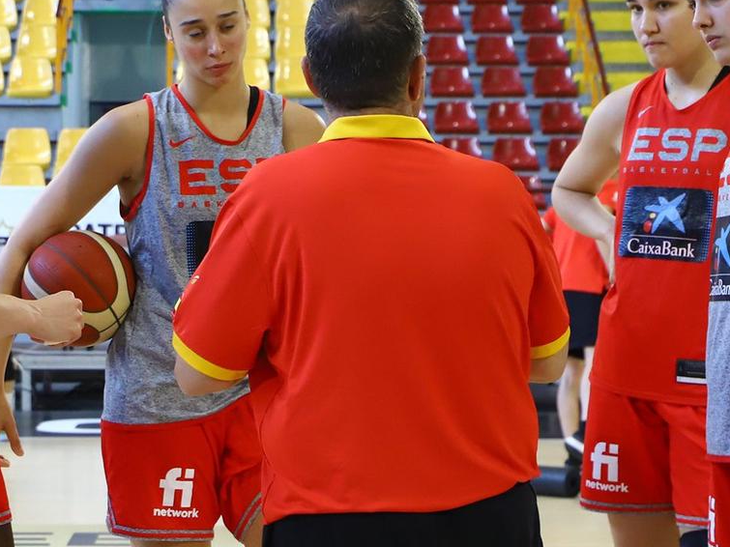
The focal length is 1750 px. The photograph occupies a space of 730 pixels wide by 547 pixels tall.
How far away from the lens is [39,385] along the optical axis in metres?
11.4

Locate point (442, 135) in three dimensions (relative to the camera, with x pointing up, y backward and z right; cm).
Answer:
(113, -1460, 63)

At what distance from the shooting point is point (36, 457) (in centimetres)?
852

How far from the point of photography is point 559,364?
89.4 inches

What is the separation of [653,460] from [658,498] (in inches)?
2.6

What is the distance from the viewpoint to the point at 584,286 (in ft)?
21.3

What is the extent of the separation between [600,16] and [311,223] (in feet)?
54.0

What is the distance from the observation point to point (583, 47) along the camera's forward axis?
53.3ft

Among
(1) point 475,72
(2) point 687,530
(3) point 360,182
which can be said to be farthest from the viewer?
(1) point 475,72

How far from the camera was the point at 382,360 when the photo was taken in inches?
82.0

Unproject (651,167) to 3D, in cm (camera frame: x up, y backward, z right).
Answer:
(18, -307, 49)

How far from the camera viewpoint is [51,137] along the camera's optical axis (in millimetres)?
14778

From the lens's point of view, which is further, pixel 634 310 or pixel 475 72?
pixel 475 72

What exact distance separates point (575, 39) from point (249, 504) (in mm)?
14041

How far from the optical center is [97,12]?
16648 mm

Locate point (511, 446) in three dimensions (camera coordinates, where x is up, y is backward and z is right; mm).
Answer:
(-214, -2148, 181)

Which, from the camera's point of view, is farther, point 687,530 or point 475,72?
point 475,72

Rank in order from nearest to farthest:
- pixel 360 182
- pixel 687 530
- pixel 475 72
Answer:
pixel 360 182 → pixel 687 530 → pixel 475 72

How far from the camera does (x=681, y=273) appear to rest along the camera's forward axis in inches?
118

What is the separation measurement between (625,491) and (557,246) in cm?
370

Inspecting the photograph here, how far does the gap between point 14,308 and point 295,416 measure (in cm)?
39

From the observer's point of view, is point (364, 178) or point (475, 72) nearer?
point (364, 178)

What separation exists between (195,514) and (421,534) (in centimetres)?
95
